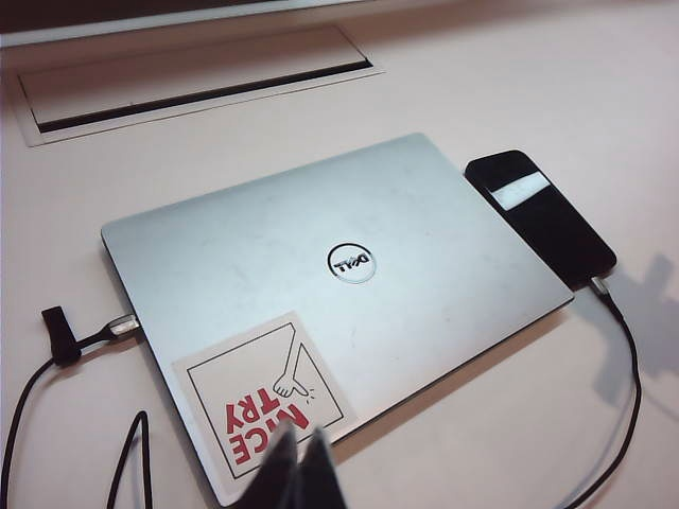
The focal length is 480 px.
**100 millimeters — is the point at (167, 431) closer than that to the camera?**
no

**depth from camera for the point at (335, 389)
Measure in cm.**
32.5 centimeters

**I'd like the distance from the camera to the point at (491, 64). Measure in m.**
0.657 meters

